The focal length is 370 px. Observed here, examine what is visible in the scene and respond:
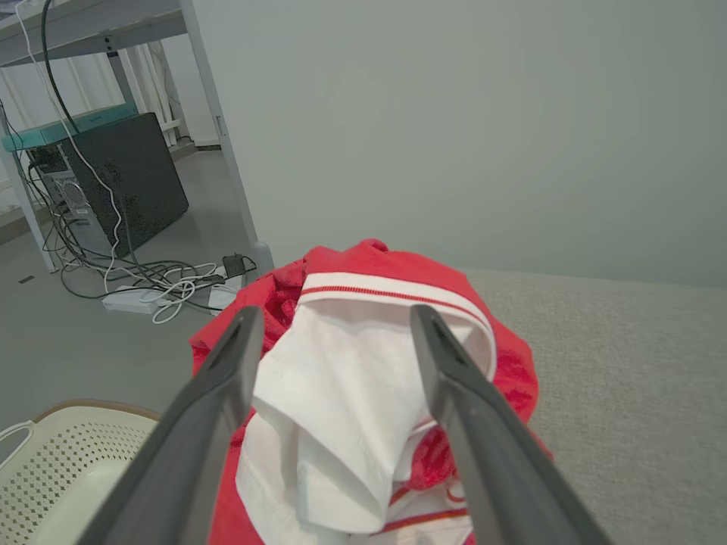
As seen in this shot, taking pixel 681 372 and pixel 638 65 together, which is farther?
pixel 638 65

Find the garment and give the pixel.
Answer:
(345,393)

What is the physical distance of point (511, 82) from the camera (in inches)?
20.84

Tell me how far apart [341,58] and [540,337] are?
49.7 centimetres

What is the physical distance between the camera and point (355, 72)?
22.71 inches

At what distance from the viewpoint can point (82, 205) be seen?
1.111 m

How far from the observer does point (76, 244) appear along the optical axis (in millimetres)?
1174

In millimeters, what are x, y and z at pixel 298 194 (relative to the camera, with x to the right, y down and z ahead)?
(-126, -152, 720)

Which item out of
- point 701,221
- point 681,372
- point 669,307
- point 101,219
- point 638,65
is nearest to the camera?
point 681,372

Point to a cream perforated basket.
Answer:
[50, 469]

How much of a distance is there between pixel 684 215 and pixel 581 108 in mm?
220

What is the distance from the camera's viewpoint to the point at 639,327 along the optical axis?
30.2 centimetres

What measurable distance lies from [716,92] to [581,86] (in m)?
0.157

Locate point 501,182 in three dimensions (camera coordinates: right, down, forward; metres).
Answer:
(0.218, -0.142, 0.601)

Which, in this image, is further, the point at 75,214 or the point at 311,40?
the point at 75,214

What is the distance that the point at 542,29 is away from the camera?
0.490 meters

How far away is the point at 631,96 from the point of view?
497mm

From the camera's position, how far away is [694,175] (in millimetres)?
518

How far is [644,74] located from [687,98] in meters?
0.063

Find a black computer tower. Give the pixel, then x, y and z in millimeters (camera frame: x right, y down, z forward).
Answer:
(117, 181), at (-804, -300, 1170)
